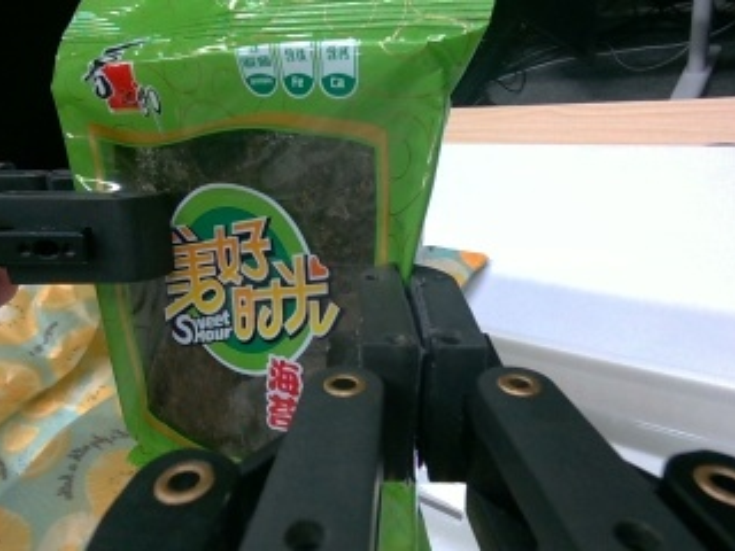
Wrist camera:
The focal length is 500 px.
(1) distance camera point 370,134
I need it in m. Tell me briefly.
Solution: From the lens, point 370,134 is about 0.098 metres away.
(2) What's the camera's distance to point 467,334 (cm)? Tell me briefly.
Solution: The distance from the camera to point 467,334 is 7.6 centimetres.
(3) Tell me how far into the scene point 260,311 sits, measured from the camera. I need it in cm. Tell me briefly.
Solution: Relative to the camera, point 260,311 sits at a depth of 12.4 centimetres.
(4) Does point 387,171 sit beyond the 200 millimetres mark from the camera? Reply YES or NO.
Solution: NO
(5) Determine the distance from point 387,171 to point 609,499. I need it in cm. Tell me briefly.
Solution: distance from point 387,171 to point 609,499 is roughly 6.8 centimetres
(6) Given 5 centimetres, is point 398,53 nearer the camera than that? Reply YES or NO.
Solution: NO
